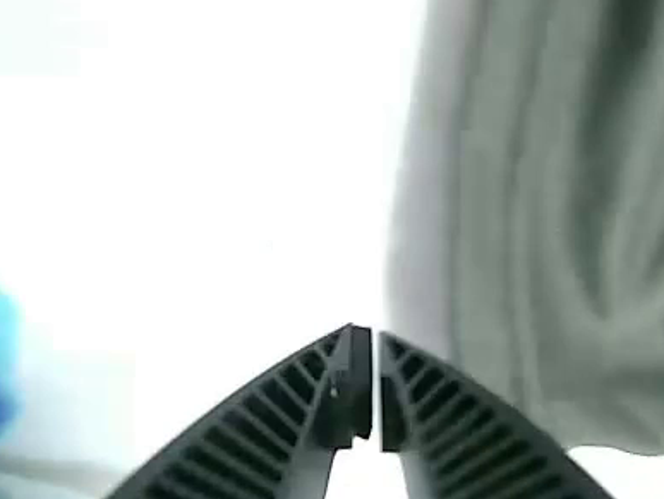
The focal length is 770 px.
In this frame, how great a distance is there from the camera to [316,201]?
0.169m

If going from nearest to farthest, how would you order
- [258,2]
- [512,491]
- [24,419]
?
[512,491] → [258,2] → [24,419]

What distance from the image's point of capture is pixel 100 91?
16.4cm

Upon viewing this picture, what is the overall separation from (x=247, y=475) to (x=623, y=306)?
0.359 ft

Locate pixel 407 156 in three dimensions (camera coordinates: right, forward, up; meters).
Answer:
(0.016, 0.164, 0.020)

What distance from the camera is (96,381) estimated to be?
0.624ft

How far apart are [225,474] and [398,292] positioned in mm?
85

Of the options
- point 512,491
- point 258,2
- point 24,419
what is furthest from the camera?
point 24,419

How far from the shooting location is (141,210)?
0.569 feet

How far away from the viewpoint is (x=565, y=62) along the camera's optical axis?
0.503 feet

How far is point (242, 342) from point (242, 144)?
4.7 cm

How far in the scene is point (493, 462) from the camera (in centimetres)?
9.5

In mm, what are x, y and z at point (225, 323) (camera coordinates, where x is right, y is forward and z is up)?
(-24, 182, -17)

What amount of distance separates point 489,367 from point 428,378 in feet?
0.228

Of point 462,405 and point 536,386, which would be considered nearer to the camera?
point 462,405

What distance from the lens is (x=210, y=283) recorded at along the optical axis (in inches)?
7.02

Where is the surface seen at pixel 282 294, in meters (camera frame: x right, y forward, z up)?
(-0.011, 0.178, -0.010)

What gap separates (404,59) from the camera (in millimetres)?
156

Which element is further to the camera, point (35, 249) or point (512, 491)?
point (35, 249)

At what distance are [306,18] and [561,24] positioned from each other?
5.1 cm

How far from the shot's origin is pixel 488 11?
151 mm

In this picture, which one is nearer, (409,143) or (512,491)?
(512,491)
